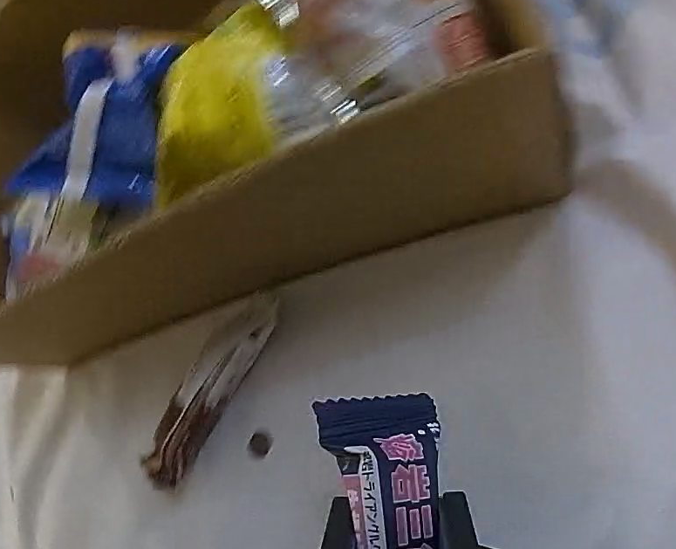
Between the brown bar located at (x=212, y=398) and the box located at (x=290, y=232), which is further from where the shot was taken?
[A] the brown bar
[B] the box
Answer:
A
am i right that the point at (x=43, y=154) is further from camera than the point at (x=199, y=216)
[A] No
[B] Yes
Answer:
B
How far do you reckon the brown bar located at (x=212, y=398) is from the point at (x=43, y=154)?
[A] 3.1 cm
[B] 6.2 cm
[C] 12.2 cm
Answer:
C
Calculate the distance from the point at (x=34, y=252) to the box located at (x=290, y=232).
[A] 1.8 cm
[B] 7.0 cm
[C] 13.9 cm
[D] 3.5 cm
Answer:
C
Quick one: depth of the point at (x=385, y=504)?
[A] 9.7 cm
[B] 3.3 cm
[C] 5.7 cm
[D] 2.0 cm
Answer:
A
